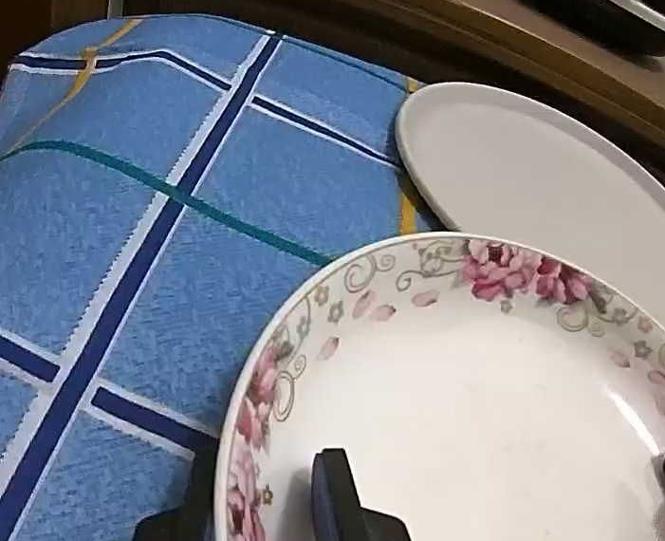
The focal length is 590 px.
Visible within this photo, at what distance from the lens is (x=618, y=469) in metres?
0.164

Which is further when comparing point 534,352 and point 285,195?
point 285,195

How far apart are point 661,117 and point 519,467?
0.995 ft

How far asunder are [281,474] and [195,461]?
0.020 metres

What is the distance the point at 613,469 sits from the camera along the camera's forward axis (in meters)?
0.164

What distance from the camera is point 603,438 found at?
0.169 meters

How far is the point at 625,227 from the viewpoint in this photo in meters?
0.280

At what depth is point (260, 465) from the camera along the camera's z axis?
0.381 feet

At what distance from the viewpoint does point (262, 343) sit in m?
0.119

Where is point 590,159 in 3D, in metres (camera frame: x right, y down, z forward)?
(0.154, -0.067, 0.321)

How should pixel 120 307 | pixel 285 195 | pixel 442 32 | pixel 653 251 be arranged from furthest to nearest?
1. pixel 442 32
2. pixel 653 251
3. pixel 285 195
4. pixel 120 307

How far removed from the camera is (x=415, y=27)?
13.41 inches

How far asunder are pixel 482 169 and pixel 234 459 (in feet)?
0.661

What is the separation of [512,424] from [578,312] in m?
0.046

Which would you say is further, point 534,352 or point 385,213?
point 385,213

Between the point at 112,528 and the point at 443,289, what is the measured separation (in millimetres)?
111

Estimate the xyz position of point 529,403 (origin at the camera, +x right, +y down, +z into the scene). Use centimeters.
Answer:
(6.1, 4.0, 16.9)

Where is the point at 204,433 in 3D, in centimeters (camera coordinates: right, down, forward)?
(-3.0, 3.9, 13.4)

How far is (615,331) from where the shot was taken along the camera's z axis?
180 mm

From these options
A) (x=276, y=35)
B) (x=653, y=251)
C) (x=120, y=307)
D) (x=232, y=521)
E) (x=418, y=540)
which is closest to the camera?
(x=232, y=521)

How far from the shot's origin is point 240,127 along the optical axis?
8.99 inches

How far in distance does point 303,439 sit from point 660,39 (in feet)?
1.432

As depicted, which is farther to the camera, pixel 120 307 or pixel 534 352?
pixel 534 352
